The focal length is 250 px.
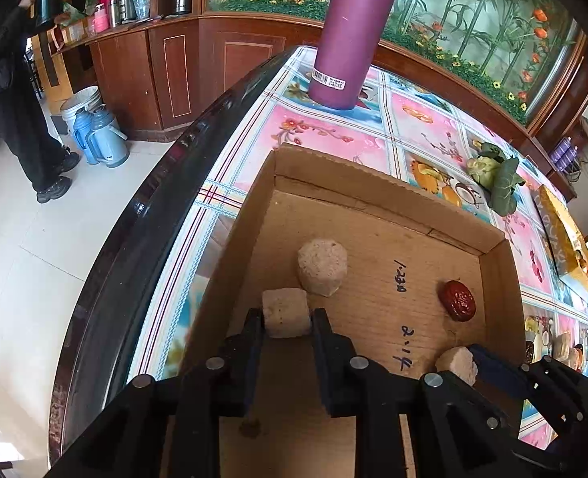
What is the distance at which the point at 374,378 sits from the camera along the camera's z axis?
0.068 m

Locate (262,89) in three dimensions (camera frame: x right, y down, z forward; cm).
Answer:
(-3.4, -16.9, 24.0)

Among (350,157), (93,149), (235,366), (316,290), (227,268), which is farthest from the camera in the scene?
(93,149)

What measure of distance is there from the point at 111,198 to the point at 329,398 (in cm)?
135.2

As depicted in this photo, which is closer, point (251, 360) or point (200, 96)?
point (251, 360)

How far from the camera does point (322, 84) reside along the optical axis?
241mm

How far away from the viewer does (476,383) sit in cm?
11.8

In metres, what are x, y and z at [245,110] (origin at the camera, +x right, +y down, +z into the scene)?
(-0.046, -0.125, 0.213)

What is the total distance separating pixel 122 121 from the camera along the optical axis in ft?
3.520

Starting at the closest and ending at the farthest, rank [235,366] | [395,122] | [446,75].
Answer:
[235,366]
[395,122]
[446,75]

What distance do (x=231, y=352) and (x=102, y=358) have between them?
3.63 inches

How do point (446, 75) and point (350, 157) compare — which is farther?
point (446, 75)

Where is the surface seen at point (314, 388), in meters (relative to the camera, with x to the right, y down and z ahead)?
(0.011, 0.078, 0.112)

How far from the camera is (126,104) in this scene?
3.215ft

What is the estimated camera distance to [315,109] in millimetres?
250

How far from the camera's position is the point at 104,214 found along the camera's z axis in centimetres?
94.6

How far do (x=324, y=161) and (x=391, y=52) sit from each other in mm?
1045

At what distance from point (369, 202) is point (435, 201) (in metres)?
0.049

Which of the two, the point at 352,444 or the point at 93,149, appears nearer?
the point at 352,444

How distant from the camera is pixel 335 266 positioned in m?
0.127

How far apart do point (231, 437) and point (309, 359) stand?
0.199ft

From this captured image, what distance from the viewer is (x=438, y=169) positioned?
0.791 ft

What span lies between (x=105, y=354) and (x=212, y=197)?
0.125 m
